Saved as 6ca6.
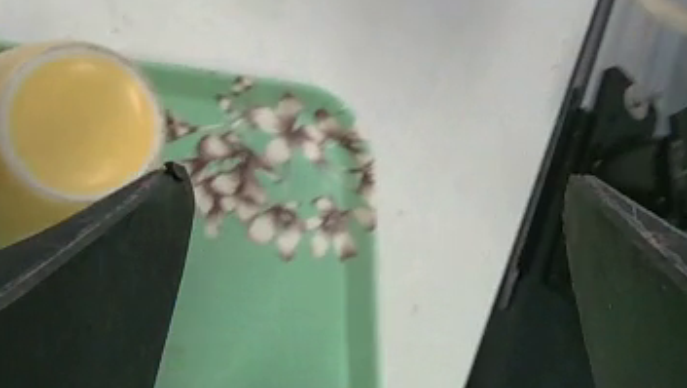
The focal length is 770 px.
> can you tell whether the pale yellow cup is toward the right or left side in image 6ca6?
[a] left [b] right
[a] left
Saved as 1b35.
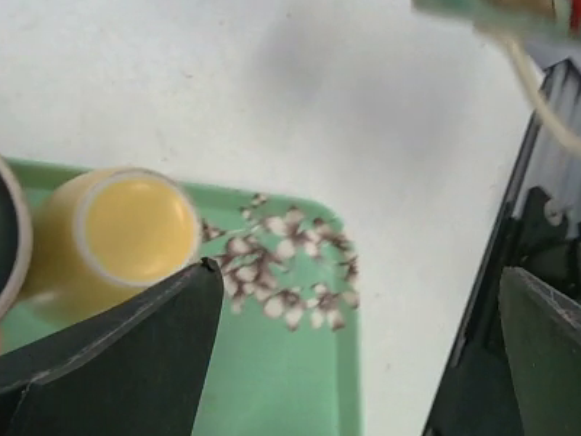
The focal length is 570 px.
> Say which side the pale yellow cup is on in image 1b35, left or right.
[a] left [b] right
[a] left
